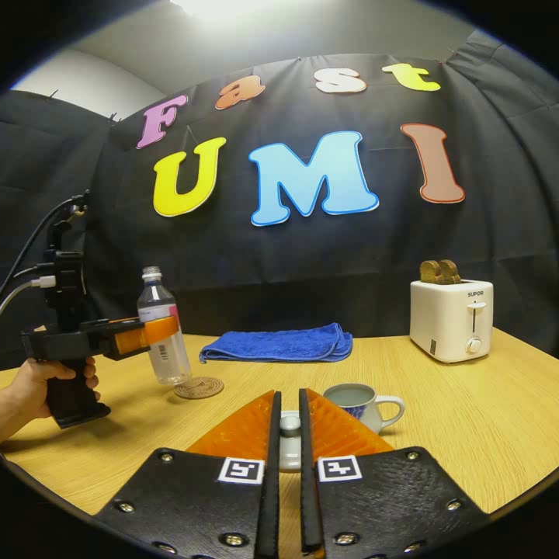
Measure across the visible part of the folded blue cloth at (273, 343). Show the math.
Real size ≈ 34.8 cm
Opposite edges: (206, 345), (352, 342)
Size in pixels = √((352 - 206)² + (345 - 342)²) = 146 px
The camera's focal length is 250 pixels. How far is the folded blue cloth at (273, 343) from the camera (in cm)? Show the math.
Depth = focal length · real size / size in pixels = 250 · 34.8 / 146 = 59.6 cm
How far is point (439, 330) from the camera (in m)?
0.39
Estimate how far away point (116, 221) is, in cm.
74.2
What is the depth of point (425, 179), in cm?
55.9
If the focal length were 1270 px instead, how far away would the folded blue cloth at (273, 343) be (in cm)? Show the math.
Depth = focal length · real size / size in pixels = 1270 · 34.8 / 146 = 302.7 cm
